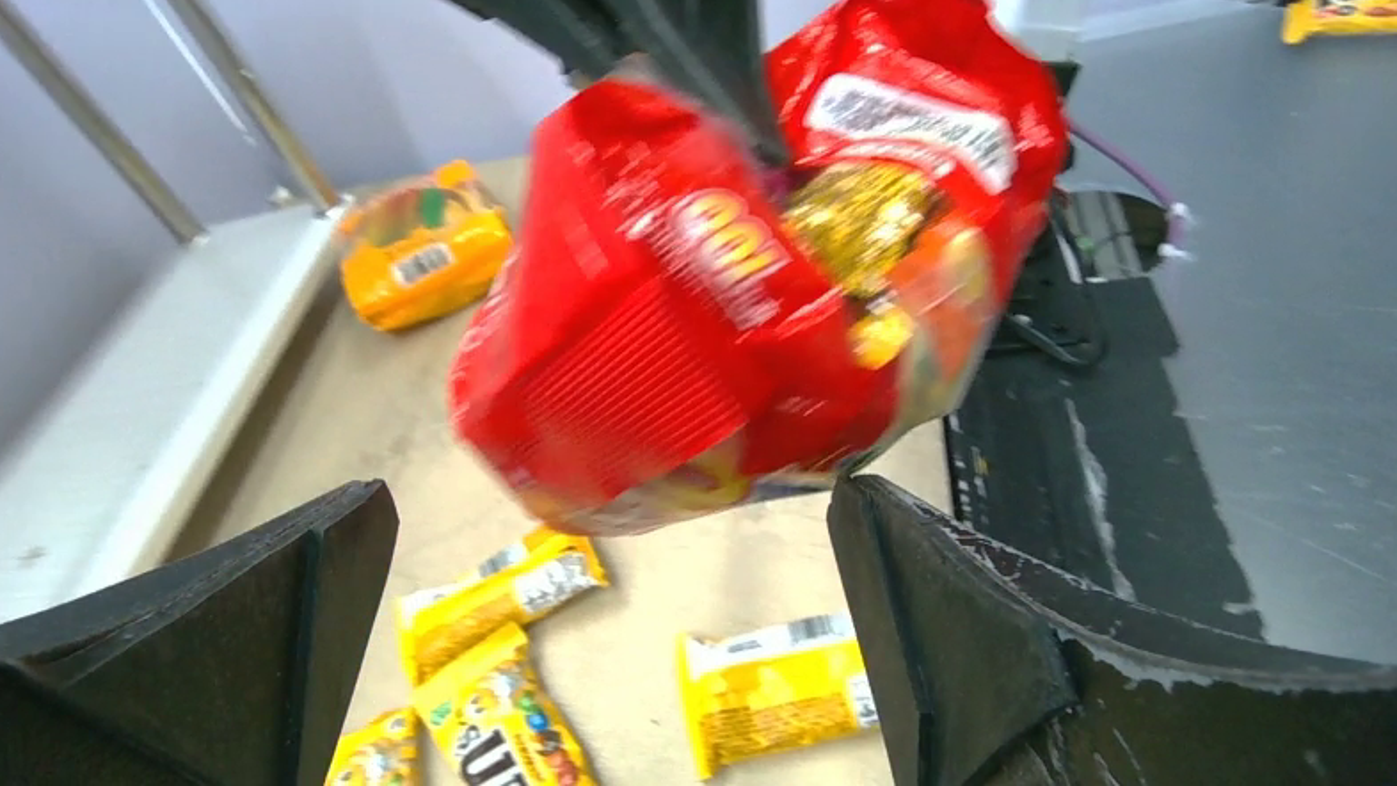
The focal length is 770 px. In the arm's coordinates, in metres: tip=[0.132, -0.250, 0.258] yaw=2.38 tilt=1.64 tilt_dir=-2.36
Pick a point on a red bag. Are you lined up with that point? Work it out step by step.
Red bag: pixel (667, 381)
Where the gripper would land, going straight down: (614, 495)
Offset right in the image ≈ 0.020 m
Offset up in the image ≈ -0.005 m (measured parallel to the ground, though from here the point appears above the landing spot)
Image right, in the arm's axes = (cos(yaw), sin(yaw)) = (cos(2.38), sin(2.38)) = (-0.724, 0.690)
Image up, in the arm's axes = (-sin(yaw), cos(yaw)) = (-0.690, -0.724)
Move = offset right × image right + offset up × image up = 0.020 × (-0.724, 0.690) + (-0.005) × (-0.690, -0.724) = (-0.011, 0.017) m
New position = tip + move = (0.132, -0.250) + (-0.011, 0.017) = (0.121, -0.233) m
Length of the move = √((-0.011)² + 0.017²) = 0.02025 m
Lined up (within 0.02 m)? 0.02025 ≥ 0.02, so no
